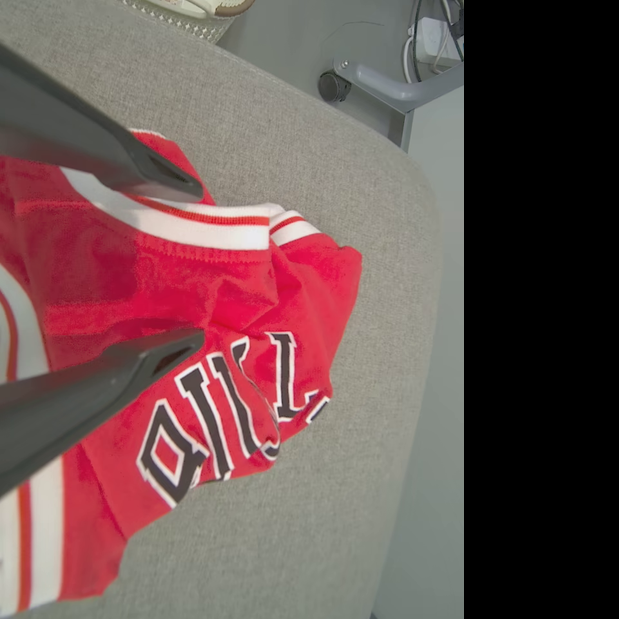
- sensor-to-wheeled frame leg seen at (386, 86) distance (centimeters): 59
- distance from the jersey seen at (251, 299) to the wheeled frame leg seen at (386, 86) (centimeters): 71
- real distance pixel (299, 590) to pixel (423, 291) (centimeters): 24
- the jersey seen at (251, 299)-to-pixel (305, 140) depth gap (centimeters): 9
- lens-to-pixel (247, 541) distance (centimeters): 21
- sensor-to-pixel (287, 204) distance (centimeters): 20
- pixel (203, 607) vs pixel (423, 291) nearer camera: pixel (203, 607)
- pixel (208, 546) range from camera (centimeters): 20
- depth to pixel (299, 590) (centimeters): 24
